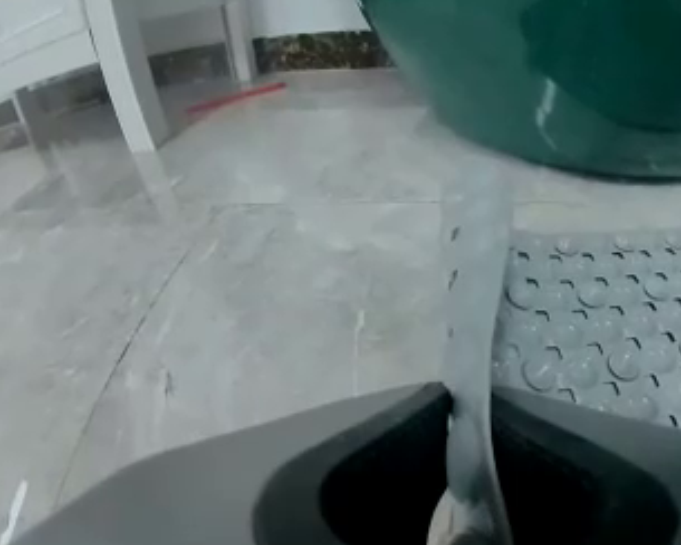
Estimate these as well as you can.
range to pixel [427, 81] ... 13 in
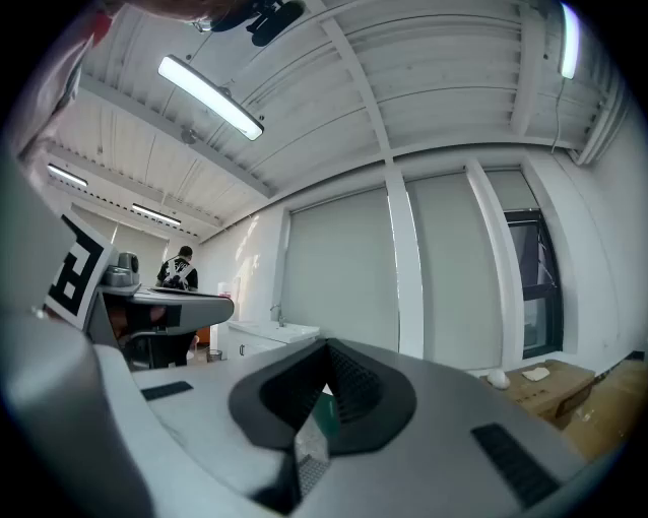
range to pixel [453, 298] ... 45 in
